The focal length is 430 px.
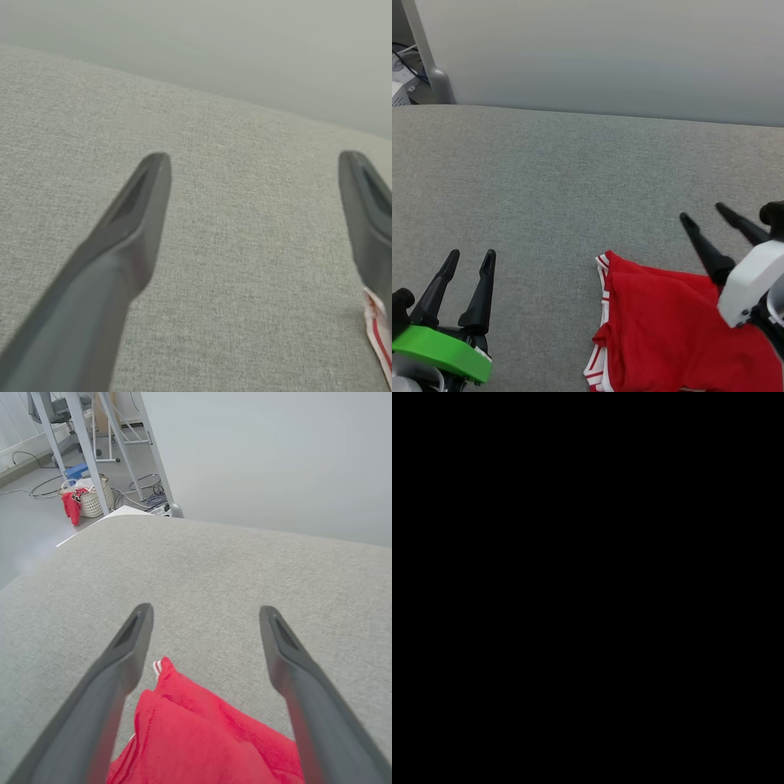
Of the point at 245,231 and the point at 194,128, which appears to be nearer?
the point at 245,231

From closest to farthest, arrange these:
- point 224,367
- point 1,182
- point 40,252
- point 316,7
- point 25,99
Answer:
point 224,367, point 40,252, point 1,182, point 25,99, point 316,7

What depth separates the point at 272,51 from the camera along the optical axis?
0.667 meters

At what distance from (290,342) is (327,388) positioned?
0.095 feet

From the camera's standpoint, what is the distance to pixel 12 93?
1.211 ft

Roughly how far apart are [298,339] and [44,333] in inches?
8.35

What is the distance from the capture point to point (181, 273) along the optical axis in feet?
0.872

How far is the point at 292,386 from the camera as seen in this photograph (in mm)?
233

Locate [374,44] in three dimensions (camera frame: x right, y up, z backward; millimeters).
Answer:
(291, 247, -644)

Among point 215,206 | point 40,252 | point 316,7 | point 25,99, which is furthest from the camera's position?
point 316,7

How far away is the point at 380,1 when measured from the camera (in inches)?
23.55

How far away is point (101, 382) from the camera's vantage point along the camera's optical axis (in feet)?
0.240

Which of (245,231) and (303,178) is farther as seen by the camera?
(303,178)

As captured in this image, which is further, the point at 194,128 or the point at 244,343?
the point at 194,128

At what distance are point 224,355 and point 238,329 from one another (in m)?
0.018

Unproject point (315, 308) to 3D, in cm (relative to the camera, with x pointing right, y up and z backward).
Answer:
(7.5, -7.0, -27.0)

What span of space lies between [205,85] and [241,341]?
54.2 cm

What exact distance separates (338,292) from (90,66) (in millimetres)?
338

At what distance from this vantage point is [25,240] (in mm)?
259

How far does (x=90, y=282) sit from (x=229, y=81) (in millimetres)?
671

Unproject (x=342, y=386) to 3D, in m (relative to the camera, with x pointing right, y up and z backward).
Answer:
(0.080, -0.104, -0.239)

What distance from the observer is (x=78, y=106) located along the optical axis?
0.374 m

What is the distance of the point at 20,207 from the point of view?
0.276 meters
